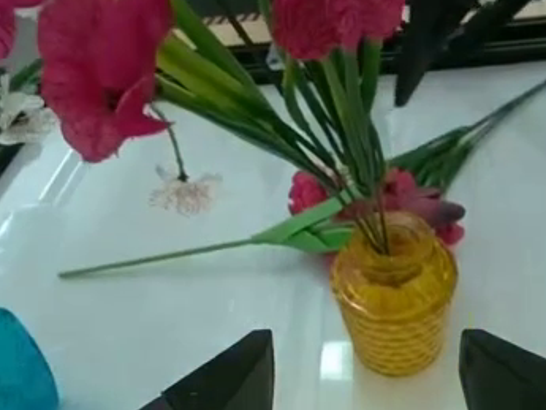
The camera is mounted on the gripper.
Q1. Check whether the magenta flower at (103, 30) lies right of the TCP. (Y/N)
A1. N.

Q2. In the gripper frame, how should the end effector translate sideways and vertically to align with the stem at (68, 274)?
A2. Left 9 in; down 4 in.

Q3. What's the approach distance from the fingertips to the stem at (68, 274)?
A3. About 12 in.

